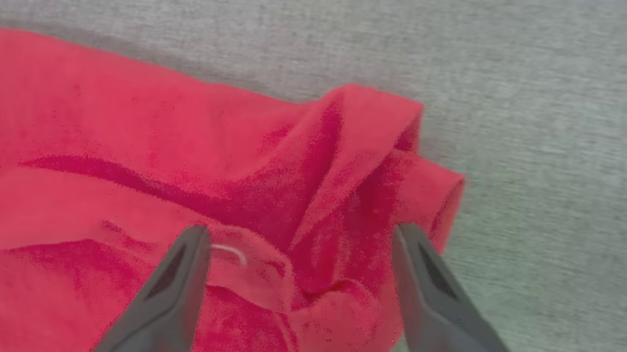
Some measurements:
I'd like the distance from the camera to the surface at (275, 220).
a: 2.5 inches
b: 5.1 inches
b
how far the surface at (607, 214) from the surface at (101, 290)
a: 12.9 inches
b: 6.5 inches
b
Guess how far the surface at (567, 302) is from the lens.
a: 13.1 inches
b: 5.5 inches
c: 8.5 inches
b
